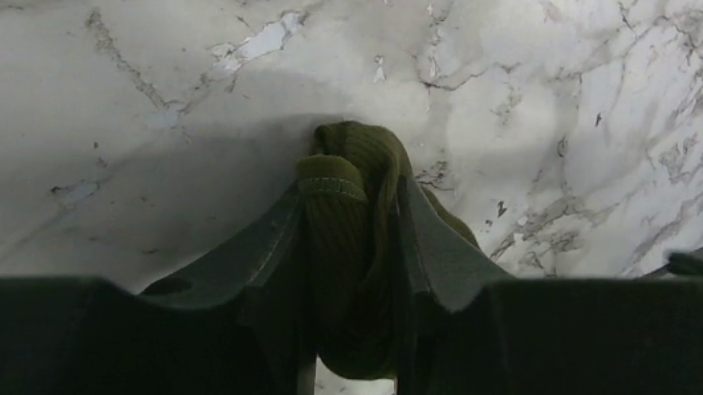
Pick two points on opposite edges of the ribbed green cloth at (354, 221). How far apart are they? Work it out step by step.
True span ≈ 6.7 cm
Opposite edges: (354, 122), (354, 378)
Span in the image = 378 − 122 = 256 px
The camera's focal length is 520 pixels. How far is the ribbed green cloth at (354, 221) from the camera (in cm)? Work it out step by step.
Depth = focal length × true span ÷ span in the image = 520 × 6.7 ÷ 256 = 13.6 cm
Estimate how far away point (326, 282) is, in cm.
11.7
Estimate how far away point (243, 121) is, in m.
0.133
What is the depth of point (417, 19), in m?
0.160
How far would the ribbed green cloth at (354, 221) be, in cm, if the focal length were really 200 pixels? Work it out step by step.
Depth = focal length × true span ÷ span in the image = 200 × 6.7 ÷ 256 = 5.2 cm
